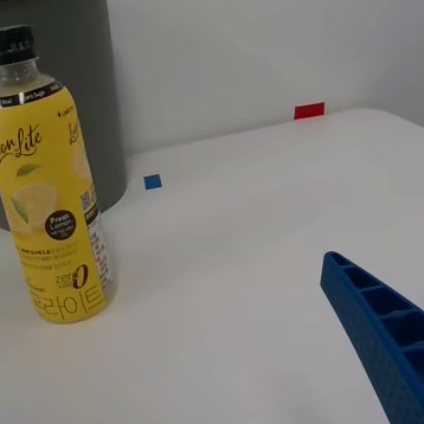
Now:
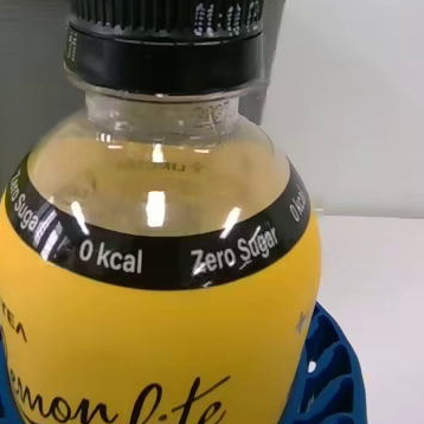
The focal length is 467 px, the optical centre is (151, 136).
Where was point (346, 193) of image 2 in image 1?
[203, 121]
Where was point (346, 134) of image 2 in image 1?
[188, 79]
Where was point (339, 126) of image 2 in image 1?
[182, 74]
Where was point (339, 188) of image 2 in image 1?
[197, 119]
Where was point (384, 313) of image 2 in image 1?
[224, 174]
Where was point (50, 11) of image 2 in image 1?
out of view
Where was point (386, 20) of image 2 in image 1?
out of view
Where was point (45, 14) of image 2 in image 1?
out of view
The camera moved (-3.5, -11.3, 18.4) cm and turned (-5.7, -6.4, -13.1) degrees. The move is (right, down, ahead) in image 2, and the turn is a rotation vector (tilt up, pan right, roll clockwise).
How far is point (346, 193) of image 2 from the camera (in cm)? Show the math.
In image 1: (203, 121)
Lens distortion: small
Without the rotation = (203, 121) rotated by (5.7, 6.4, 13.1) degrees = (264, 92)
Shift in y = 92 - 193 = -101 px
Pixels from centre = 92 - 136 = -44 px
Depth = (focal length * move down - pixels from centre * move ahead) / shift = (467 * (-11.3) - (-44) * 18.4) / (-101) = (-5277.1 - (-809.6)) / (-101) = -4467.5 / (-101) = 44.2 cm
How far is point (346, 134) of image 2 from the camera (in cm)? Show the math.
In image 1: (188, 79)
Lens distortion: small
Without the rotation = (188, 79) rotated by (5.7, 6.4, 13.1) degrees = (260, 46)
Shift in y = 46 - 134 = -88 px
Pixels from centre = 46 - 136 = -90 px
Depth = (focal length * move down - pixels from centre * move ahead) / shift = (467 * (-11.3) - (-90) * 18.4) / (-88) = (-5277.1 - (-1656)) / (-88) = -3621.1 / (-88) = 41.1 cm
